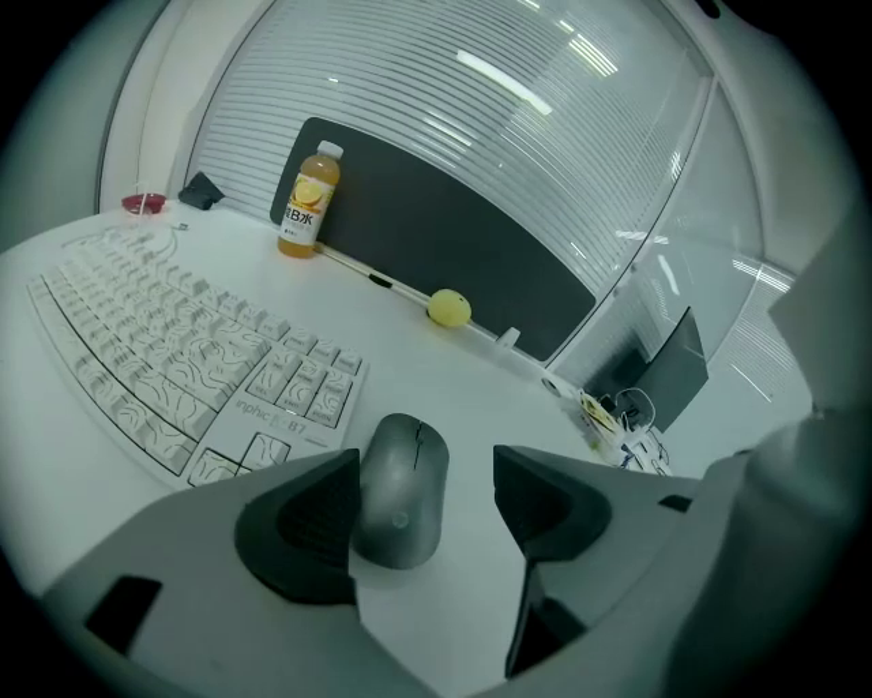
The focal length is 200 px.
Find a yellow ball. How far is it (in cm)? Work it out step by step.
Position in the image: (450, 308)
Edge pixels: (427, 308), (470, 308)
Apparent size = 470 - 427 = 43 px
Physical size ≈ 8.0 cm
Depth = focal length × physical size / apparent size = 200 × 8.0 / 43 = 37.2 cm
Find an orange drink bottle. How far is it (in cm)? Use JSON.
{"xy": [308, 199], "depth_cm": 23.6}
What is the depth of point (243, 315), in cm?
13.3
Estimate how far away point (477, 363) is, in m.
0.342
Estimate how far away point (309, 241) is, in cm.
28.2
